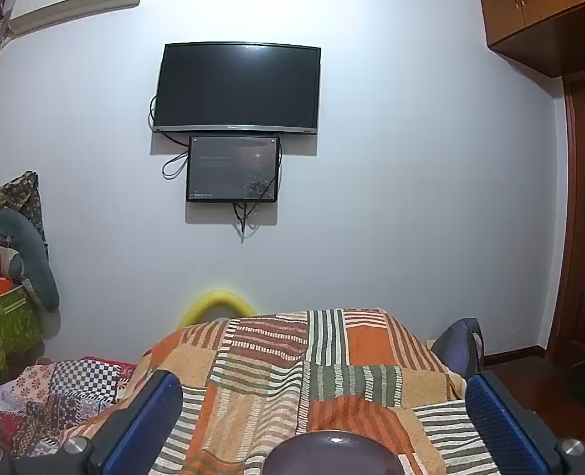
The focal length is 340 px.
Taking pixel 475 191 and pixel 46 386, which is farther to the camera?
pixel 475 191

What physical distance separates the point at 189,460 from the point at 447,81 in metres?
1.957

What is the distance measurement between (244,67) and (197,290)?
1.028m

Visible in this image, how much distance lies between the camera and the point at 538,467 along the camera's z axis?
0.175ft

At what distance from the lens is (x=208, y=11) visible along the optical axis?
1385 mm

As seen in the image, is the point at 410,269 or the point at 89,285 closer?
the point at 89,285

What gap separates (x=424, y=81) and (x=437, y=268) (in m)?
1.012

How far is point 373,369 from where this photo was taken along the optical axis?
2.224ft

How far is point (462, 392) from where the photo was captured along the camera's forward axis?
2.224 ft

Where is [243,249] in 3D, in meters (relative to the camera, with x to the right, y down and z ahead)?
(-0.221, 0.054, 1.525)

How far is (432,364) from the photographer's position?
723 mm

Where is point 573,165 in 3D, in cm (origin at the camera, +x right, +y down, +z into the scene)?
(180.8, -54.4, 163.3)

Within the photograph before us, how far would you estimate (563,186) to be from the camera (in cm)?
172.9

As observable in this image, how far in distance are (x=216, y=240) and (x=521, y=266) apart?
1791 millimetres

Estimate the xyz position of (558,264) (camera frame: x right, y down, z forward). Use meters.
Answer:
(1.775, 0.133, 1.769)

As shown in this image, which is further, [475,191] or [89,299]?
[475,191]

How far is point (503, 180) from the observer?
5.581 feet

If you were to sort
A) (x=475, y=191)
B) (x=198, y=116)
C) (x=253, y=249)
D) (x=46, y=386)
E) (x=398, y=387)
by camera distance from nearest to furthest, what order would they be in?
(x=398, y=387)
(x=46, y=386)
(x=198, y=116)
(x=253, y=249)
(x=475, y=191)

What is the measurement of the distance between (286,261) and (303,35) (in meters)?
1.117

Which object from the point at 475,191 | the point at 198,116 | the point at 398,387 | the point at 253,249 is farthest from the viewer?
the point at 475,191

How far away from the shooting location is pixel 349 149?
155.3 centimetres

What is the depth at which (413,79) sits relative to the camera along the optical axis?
1.566 m

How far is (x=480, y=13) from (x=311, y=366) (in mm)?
2262
